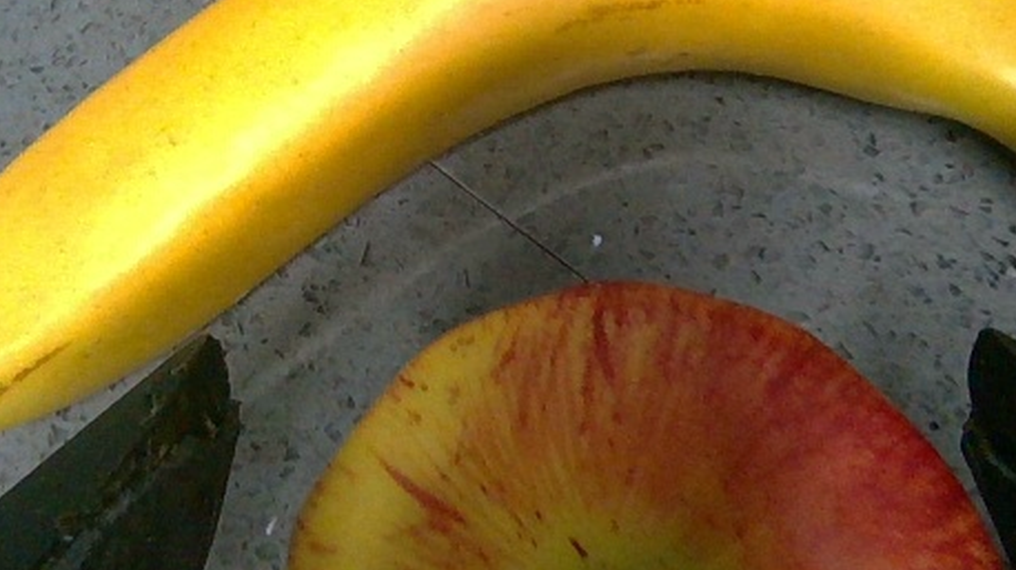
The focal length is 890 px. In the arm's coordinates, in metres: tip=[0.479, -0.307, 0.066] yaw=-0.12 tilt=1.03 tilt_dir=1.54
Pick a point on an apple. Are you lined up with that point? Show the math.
Apple: pixel (679, 504)
Going straight down, the gripper lands at: (578, 346)
Gap right in the image ≈ 0.008 m
Gap up in the image ≈ -0.020 m
Image right, in the arm's axes = (cos(yaw), sin(yaw)) = (cos(-0.12), sin(-0.12)) = (0.993, -0.120)
Image up, in the arm's axes = (-sin(yaw), cos(yaw)) = (0.120, 0.993)
Move = gap right × image right + gap up × image up = 0.008 × (0.993, -0.120) + (-0.020) × (0.120, 0.993) = (0.006, -0.021) m
Target = tip + move = (0.479, -0.307) + (0.006, -0.021) = (0.485, -0.328) m
Length of the move = √(0.006² + (-0.021)²) = 0.022 m
Lined up (within 0.02 m)? 0.022 ≥ 0.02, so no
